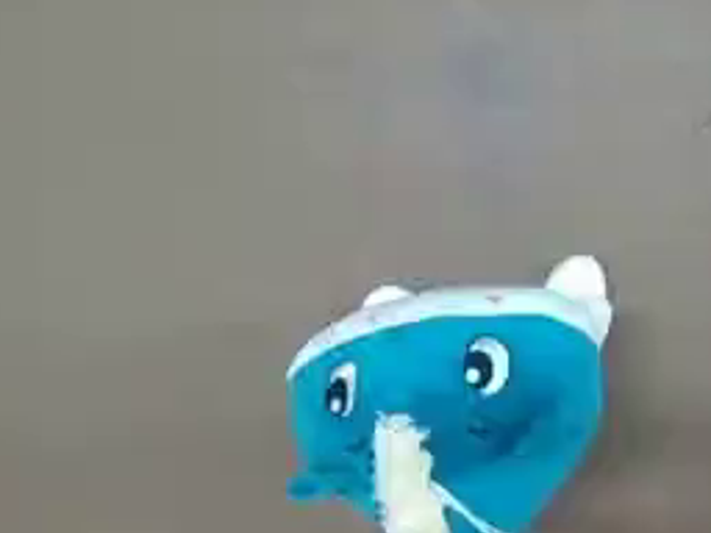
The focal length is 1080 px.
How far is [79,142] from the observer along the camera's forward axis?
64.1 cm

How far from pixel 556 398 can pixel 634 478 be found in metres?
0.18

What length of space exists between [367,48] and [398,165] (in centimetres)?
6.5

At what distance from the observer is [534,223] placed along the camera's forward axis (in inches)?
23.12

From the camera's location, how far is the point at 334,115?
0.61 meters

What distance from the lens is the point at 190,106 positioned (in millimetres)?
625

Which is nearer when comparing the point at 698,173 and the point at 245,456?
the point at 698,173

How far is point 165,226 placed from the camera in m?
0.63

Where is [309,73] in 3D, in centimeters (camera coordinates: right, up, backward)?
(-2.3, 10.5, -61.0)

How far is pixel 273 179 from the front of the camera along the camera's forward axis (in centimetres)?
61.7

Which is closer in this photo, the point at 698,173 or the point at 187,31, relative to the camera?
the point at 698,173

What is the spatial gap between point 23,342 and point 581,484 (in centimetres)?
33.0

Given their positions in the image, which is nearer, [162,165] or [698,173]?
[698,173]

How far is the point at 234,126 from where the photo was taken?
621mm

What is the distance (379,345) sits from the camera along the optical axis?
451 mm

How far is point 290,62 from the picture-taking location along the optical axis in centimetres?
61.2

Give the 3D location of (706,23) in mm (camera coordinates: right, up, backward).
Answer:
(188, 131, -562)

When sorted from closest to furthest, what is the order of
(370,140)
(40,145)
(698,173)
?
1. (698,173)
2. (370,140)
3. (40,145)

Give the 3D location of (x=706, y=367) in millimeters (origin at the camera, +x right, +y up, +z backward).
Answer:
(194, -56, -571)

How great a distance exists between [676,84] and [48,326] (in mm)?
380

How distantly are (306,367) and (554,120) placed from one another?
20.7 centimetres

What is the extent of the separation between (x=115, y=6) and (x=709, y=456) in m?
0.41

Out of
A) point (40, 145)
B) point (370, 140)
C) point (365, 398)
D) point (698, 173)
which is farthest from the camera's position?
point (40, 145)
